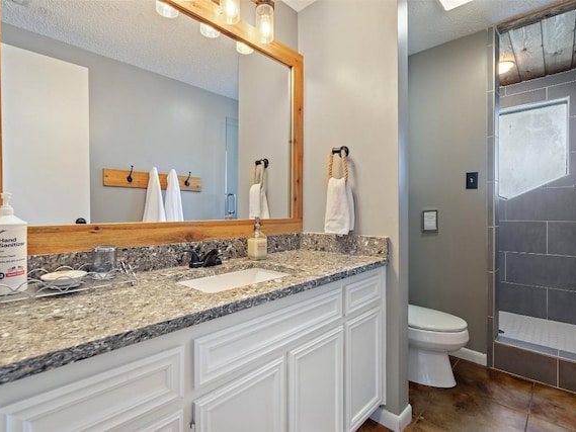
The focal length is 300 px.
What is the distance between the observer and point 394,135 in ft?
4.93

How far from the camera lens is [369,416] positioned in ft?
5.11

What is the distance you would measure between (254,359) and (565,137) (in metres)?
3.27

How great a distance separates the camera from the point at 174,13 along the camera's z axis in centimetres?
133

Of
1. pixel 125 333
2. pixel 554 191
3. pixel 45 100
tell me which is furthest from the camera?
pixel 554 191

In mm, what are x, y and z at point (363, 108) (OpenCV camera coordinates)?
(407, -578, 1621)

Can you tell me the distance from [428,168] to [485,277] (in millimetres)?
882

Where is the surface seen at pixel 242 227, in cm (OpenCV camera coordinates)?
(-25, 6, 161)

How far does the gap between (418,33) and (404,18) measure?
770 millimetres

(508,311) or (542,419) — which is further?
(508,311)

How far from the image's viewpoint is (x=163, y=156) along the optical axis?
1321mm

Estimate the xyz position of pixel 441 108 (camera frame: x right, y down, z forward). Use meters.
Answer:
(1.17, -0.82, 2.30)

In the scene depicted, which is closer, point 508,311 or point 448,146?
point 448,146

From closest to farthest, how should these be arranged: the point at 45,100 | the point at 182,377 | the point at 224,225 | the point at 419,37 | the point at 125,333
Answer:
the point at 125,333
the point at 182,377
the point at 45,100
the point at 224,225
the point at 419,37

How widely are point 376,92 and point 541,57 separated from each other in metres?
1.90

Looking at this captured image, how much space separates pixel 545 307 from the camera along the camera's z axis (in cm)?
268

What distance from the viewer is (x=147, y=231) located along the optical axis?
1.22 m

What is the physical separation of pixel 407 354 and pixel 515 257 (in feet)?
6.45

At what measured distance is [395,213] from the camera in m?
1.51

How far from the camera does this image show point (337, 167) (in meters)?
1.74

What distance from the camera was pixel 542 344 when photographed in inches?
81.8

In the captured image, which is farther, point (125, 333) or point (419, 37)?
point (419, 37)

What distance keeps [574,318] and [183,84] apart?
343 centimetres
